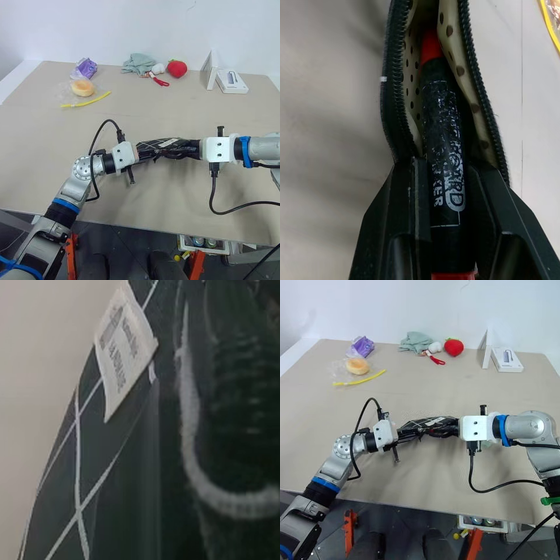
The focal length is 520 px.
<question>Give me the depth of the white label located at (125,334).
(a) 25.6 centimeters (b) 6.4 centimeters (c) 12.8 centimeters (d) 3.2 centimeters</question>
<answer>c</answer>
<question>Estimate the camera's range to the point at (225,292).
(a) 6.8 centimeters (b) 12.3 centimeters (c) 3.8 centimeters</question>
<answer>a</answer>
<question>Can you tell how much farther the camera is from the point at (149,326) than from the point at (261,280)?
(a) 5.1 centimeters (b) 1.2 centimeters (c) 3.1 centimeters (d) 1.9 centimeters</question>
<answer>c</answer>
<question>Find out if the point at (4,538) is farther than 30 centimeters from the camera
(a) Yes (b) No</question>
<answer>b</answer>
